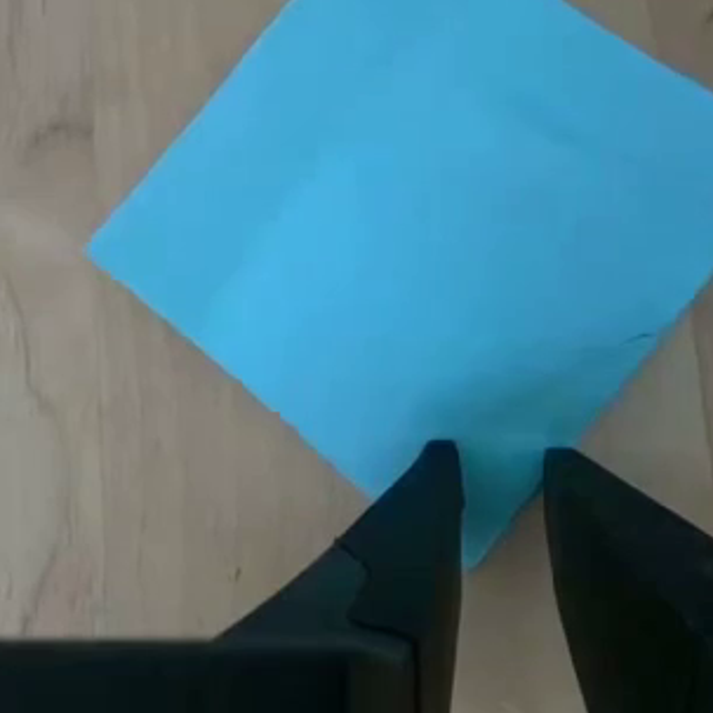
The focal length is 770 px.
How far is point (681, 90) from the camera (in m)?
0.101
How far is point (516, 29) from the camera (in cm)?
10.4
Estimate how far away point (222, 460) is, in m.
0.108
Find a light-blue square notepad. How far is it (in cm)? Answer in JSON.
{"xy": [448, 203], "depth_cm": 10.3}
